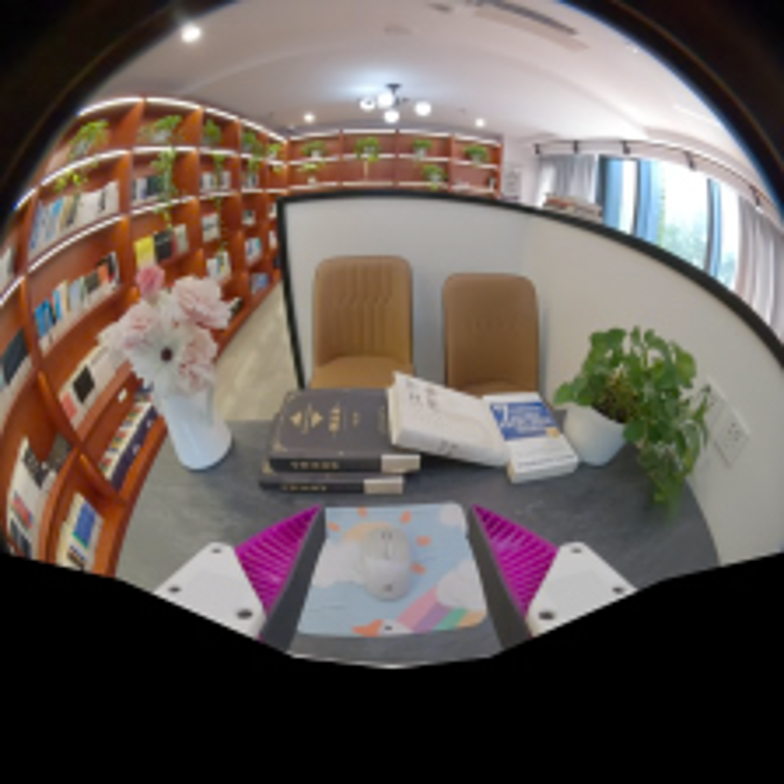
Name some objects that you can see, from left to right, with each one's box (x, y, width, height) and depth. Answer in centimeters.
pink flower: [136, 262, 28, 39]; 26.9 cm
white flower vase: [154, 388, 77, 81]; 45.9 cm
black hardcover book: [154, 231, 18, 31]; 140.3 cm
pink flower: [172, 276, 59, 53]; 31.7 cm
black hardcover book: [270, 388, 150, 84]; 49.1 cm
colorful mouse pad: [298, 504, 188, 133]; 33.6 cm
green potted plant: [301, 140, 25, 18]; 324.3 cm
brown leather chair: [312, 256, 101, 132]; 124.6 cm
white computer mouse: [360, 525, 53, 73]; 37.5 cm
white book: [388, 374, 120, 92]; 48.6 cm
green potted plant: [420, 164, 24, 25]; 357.3 cm
brown leather chair: [444, 273, 95, 123]; 108.0 cm
green potted plant: [466, 144, 24, 20]; 330.3 cm
white book: [483, 392, 95, 91]; 50.8 cm
white flower vase: [564, 406, 59, 60]; 46.0 cm

